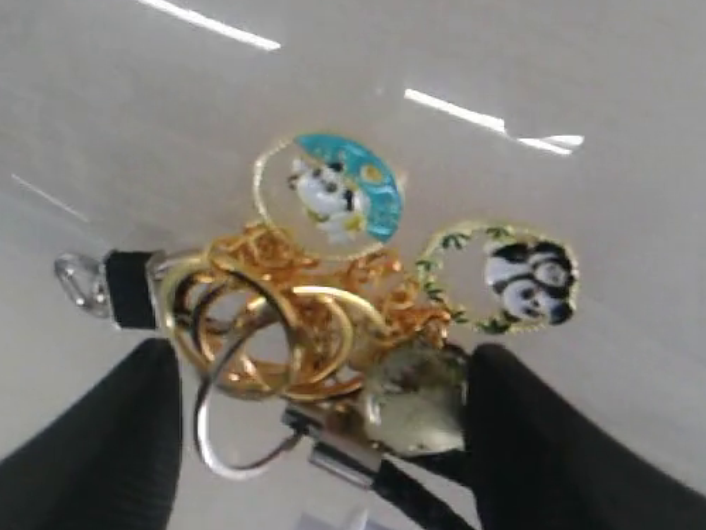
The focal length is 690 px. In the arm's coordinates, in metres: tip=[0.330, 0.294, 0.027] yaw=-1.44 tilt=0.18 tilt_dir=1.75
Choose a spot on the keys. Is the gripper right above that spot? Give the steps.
Keys: at (309, 307)
Where the gripper would land: (330, 391)
Error right in the picture ~ -0.006 m
Error up in the picture ~ 0.012 m
Picture right, in the arm's axes = (cos(yaw), sin(yaw)) = (cos(-1.44), sin(-1.44)) = (0.130, -0.991)
Picture up, in the arm's axes = (-sin(yaw), cos(yaw)) = (0.991, 0.130)
Move = error right * picture right + error up * picture up = -0.006 * (0.130, -0.991) + 0.012 * (0.991, 0.130) = (0.011, 0.008) m
New position = tip + move = (0.330, 0.294) + (0.011, 0.008) = (0.341, 0.302) m
Length of the move = sqrt(0.011**2 + 0.008**2) = 0.014 m
Lined up (within 0.02 m)? 0.014 < 0.02, so yes
